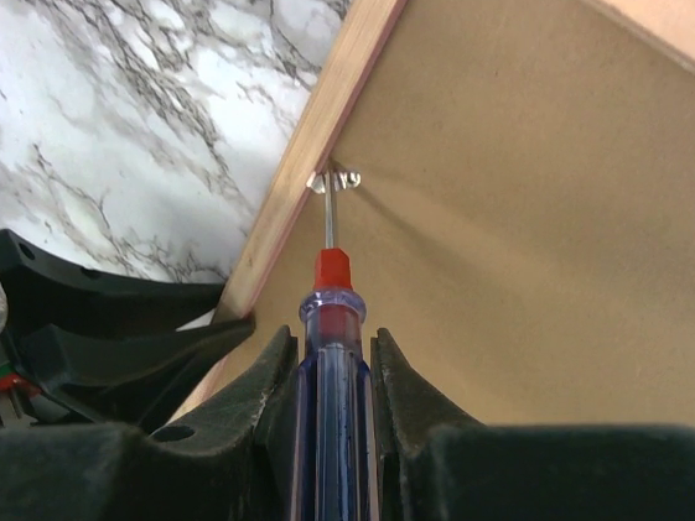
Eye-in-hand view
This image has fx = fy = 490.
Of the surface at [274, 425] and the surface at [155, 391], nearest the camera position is the surface at [274, 425].
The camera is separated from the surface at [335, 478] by 10cm.
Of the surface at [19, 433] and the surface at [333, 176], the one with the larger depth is the surface at [333, 176].
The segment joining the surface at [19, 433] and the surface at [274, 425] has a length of 4cm.
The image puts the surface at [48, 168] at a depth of 30cm.
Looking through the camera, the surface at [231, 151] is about 25cm away.
